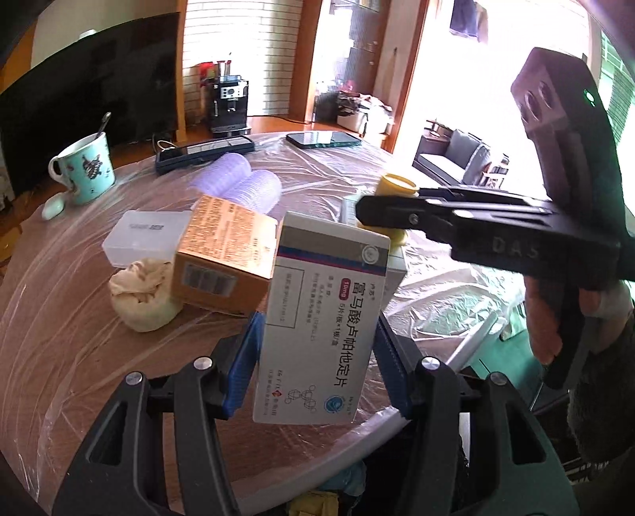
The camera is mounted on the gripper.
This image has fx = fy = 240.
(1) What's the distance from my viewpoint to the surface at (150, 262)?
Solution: 14.3 centimetres.
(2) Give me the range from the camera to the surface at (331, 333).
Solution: 9.4 centimetres.
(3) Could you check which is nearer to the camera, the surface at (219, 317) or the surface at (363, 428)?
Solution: The surface at (363, 428).
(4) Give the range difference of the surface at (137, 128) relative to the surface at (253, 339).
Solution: 81.3 centimetres.
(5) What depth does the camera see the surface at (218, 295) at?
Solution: 13.1 centimetres.
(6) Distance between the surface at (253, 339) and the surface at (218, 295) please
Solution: 5.0 centimetres.
